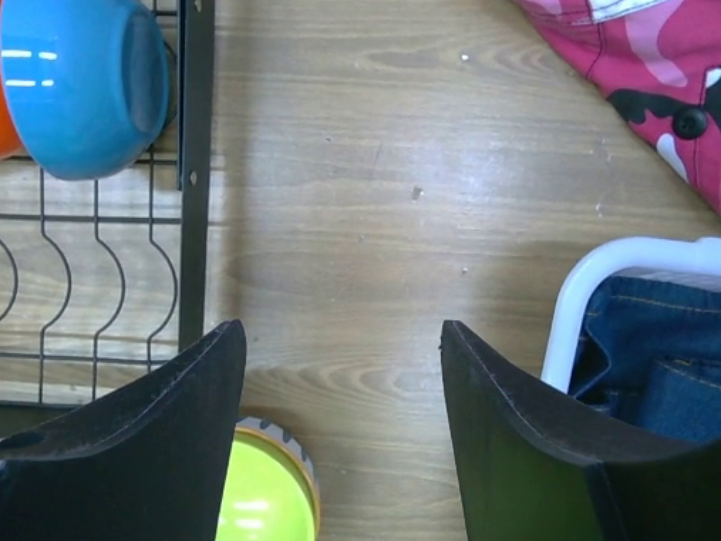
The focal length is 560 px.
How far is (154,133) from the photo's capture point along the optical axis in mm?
312

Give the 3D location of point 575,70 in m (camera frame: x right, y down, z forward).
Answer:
(0.136, -0.126, 0.348)

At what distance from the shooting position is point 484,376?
3.99 inches

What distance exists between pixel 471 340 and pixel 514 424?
0.045m

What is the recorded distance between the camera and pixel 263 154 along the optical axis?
36.4 centimetres

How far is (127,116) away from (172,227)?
10.5 centimetres

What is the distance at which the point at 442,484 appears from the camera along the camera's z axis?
1.260ft

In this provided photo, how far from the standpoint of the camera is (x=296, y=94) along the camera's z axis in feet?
1.175

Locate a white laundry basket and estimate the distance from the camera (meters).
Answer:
(616, 265), 0.256 meters

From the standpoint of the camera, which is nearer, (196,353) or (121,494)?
(121,494)

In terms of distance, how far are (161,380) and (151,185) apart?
0.293 m

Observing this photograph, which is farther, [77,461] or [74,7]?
[74,7]

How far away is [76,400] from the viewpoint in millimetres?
389

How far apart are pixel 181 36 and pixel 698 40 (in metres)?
0.275

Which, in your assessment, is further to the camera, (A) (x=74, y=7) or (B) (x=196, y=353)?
(A) (x=74, y=7)

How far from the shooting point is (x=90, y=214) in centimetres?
37.2

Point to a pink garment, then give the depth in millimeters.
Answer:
[616,14], 294 millimeters

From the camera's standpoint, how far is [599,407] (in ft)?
0.908

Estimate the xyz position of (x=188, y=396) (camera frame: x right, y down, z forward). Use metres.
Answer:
(-0.031, 0.023, 0.102)
